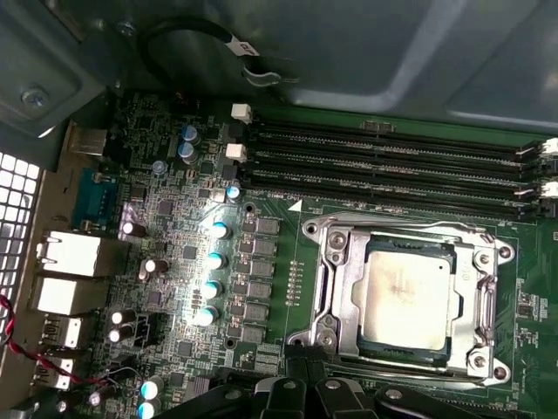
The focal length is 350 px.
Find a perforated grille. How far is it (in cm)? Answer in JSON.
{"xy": [18, 175], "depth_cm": 13.3}
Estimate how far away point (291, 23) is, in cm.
12.8
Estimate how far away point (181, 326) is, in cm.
16.9
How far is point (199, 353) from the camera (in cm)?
16.6
